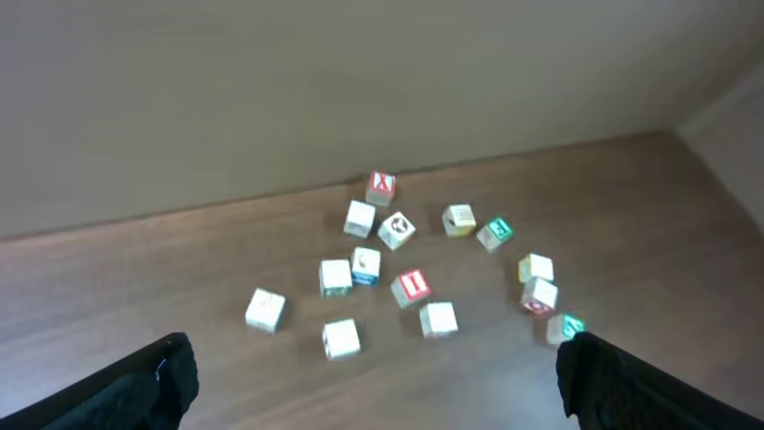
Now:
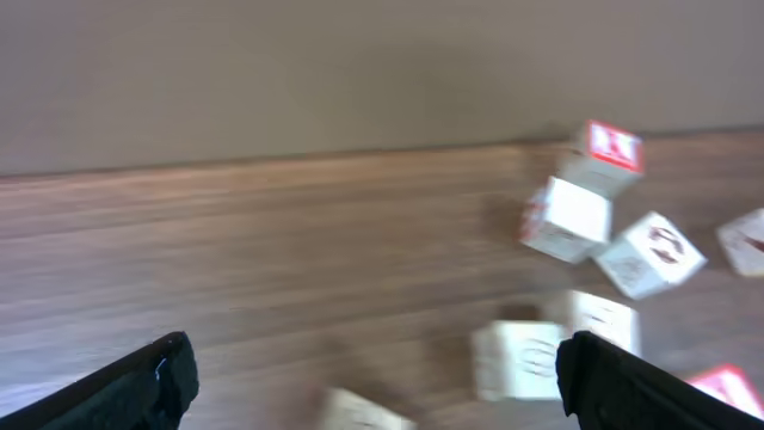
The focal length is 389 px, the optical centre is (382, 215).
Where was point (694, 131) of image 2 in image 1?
[440, 166]
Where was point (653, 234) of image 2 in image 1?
[394, 221]
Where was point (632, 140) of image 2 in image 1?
[391, 178]
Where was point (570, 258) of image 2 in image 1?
[364, 235]
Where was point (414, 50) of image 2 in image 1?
[277, 155]
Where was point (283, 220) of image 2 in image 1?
[226, 232]
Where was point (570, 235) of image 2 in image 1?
[357, 225]
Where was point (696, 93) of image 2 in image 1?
[425, 152]
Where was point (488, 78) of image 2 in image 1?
[315, 159]
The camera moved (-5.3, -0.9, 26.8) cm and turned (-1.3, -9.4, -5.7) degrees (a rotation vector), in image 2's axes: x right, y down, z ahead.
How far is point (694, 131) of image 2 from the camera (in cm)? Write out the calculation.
Same point in image 1: (440, 166)
Lens distortion: small
Without the rotation = (440, 166) rotated by (1.3, 9.4, 5.7) degrees = (513, 164)
Parallax in x = 513 - 694 = -181 px
Pixels from centre = 513 - 382 = 131 px
Depth = (focal length × move right - pixels from centre × move ahead) / parallax = (389 × (-5.3) - 131 × 26.8) / (-181) = (-2061.7 - 3510.8) / (-181) = -5572.5 / (-181) = 30.8 cm
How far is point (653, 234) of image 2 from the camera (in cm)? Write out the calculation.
Same point in image 1: (394, 221)
Lens distortion: small
Without the rotation = (394, 221) rotated by (1.3, 9.4, 5.7) degrees = (458, 217)
Parallax in x = 458 - 653 = -195 px
Pixels from centre = 458 - 382 = 76 px
Depth = (focal length × move right - pixels from centre × move ahead) / parallax = (389 × (-5.3) - 76 × 26.8) / (-195) = (-2061.7 - 2036.8) / (-195) = -4098.5 / (-195) = 21.0 cm
